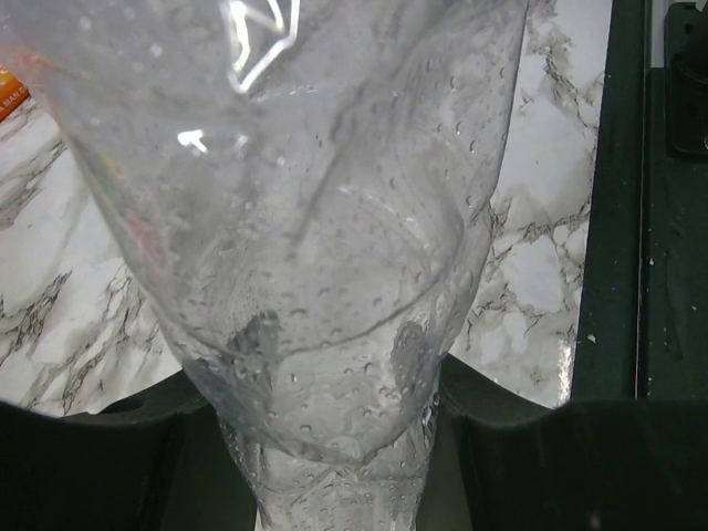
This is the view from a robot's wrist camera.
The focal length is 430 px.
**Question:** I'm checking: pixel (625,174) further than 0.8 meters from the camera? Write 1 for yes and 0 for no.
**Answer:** 0

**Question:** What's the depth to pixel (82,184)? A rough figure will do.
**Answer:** Roughly 0.41 meters.

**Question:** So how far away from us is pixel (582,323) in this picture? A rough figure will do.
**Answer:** Roughly 0.27 meters.

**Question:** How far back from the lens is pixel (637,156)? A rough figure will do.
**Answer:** Roughly 0.34 meters.

